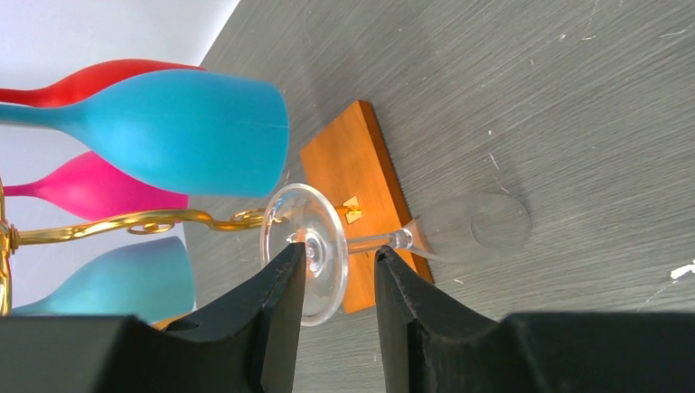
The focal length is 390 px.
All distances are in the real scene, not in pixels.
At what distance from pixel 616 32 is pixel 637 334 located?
309 millimetres

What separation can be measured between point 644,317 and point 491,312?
0.333 m

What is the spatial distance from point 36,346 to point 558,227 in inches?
12.74

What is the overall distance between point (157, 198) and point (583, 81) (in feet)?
1.184

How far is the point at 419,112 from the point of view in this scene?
389 mm

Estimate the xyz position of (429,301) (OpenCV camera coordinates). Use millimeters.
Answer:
(18, 23, 86)

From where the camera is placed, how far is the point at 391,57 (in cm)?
41.4

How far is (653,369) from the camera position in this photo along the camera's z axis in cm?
3.1

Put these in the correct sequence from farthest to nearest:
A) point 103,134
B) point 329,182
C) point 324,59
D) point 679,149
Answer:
point 324,59
point 329,182
point 679,149
point 103,134

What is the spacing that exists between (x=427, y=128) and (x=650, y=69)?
0.576 feet

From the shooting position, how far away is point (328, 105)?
1.611 ft

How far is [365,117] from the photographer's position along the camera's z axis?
41.9 cm

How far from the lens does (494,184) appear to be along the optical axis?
0.332 m

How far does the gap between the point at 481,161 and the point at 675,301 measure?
165 millimetres

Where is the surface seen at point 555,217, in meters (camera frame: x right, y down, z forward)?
(0.159, 0.016, 0.297)

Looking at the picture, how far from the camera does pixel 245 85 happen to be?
0.237 meters

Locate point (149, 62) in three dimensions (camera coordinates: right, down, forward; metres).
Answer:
(-0.153, -0.103, 0.299)

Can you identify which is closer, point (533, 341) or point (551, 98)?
point (533, 341)

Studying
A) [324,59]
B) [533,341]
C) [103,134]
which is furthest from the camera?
[324,59]

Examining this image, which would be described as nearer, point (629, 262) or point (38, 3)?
point (629, 262)

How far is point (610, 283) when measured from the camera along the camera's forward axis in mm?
271

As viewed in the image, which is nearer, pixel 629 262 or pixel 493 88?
pixel 629 262

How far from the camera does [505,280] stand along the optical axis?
0.327 m
